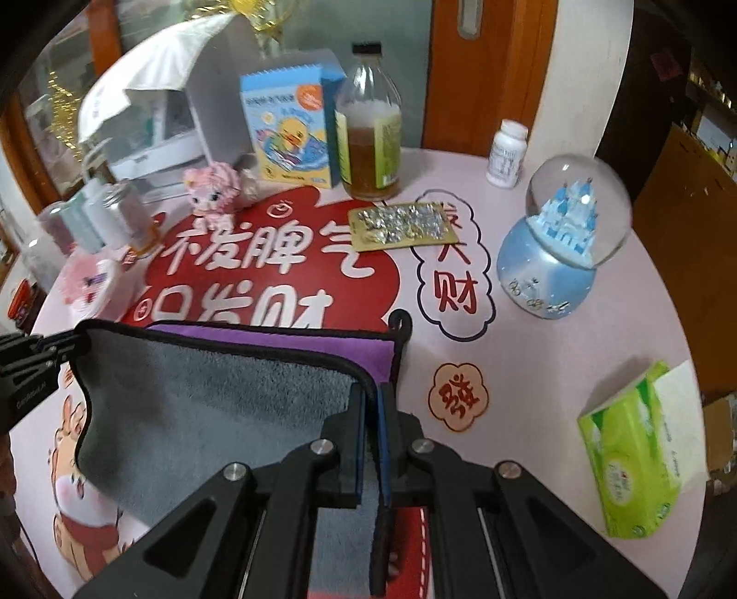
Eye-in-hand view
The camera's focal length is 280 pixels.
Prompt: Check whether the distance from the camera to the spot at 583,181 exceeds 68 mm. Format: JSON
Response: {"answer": true}

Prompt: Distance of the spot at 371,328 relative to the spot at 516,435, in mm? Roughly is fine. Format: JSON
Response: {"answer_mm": 153}

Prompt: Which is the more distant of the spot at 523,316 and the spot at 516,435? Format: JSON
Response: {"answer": "spot at 523,316"}

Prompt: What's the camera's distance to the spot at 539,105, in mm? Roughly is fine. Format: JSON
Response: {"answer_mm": 311}

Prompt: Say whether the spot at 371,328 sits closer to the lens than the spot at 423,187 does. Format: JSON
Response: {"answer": true}

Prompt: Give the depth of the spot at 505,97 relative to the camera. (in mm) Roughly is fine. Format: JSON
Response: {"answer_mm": 318}

